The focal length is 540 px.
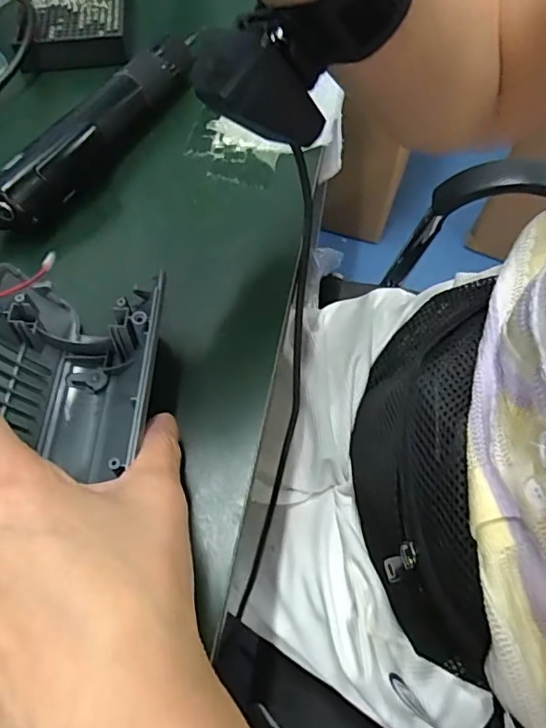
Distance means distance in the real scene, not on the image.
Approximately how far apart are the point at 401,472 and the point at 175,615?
0.636ft

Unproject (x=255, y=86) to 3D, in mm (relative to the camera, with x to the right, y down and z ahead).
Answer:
(-7, -114, 215)

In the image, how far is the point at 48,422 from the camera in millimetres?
270

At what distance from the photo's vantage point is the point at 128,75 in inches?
14.25

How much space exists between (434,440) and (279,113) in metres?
0.19

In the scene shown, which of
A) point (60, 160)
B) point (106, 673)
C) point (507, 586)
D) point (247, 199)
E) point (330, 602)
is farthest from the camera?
point (330, 602)

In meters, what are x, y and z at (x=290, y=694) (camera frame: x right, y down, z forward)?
(0.013, 0.278, 0.481)

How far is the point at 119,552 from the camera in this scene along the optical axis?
6.42 inches

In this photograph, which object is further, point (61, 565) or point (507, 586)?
point (507, 586)

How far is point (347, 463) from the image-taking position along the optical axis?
0.42m

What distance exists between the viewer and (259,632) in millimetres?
470

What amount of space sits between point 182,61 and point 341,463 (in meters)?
0.34

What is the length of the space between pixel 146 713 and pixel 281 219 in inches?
11.20

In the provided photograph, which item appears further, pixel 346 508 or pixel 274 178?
pixel 346 508

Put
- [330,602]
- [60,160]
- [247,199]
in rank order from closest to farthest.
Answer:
[60,160] → [247,199] → [330,602]

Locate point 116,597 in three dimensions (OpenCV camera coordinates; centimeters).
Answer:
(-4.4, 6.5, 15.2)

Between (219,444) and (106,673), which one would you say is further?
(219,444)

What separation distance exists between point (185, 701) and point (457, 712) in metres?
0.30

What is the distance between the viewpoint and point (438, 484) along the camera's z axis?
0.990 feet

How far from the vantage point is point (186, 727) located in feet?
0.45

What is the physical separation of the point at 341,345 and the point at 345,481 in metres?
0.10

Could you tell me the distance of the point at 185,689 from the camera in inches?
5.59

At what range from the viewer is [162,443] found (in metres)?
0.22
